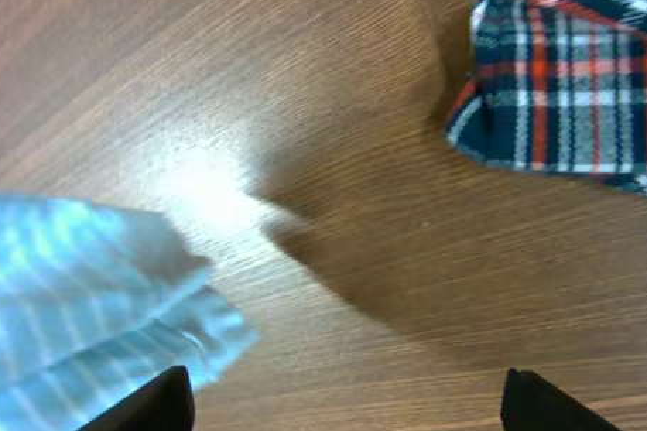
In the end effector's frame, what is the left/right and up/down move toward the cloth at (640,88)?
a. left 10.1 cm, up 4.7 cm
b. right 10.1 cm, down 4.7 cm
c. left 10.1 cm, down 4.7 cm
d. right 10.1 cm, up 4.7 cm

d. right 10.1 cm, up 4.7 cm

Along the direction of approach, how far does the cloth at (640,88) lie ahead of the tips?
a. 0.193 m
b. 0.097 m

b. 0.097 m

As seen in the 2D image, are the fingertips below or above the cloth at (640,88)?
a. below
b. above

a. below

